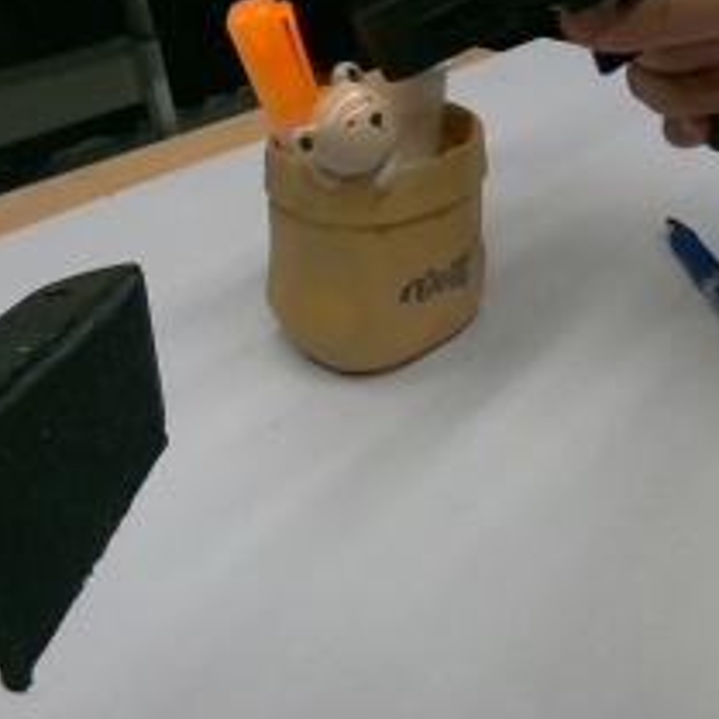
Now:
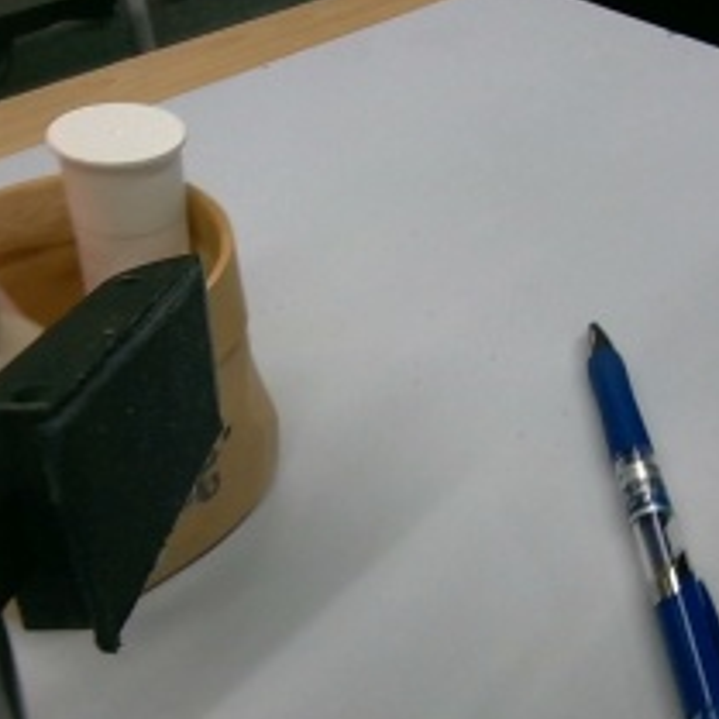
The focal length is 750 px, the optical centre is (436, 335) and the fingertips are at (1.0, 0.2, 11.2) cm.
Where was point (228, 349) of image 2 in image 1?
[461, 198]
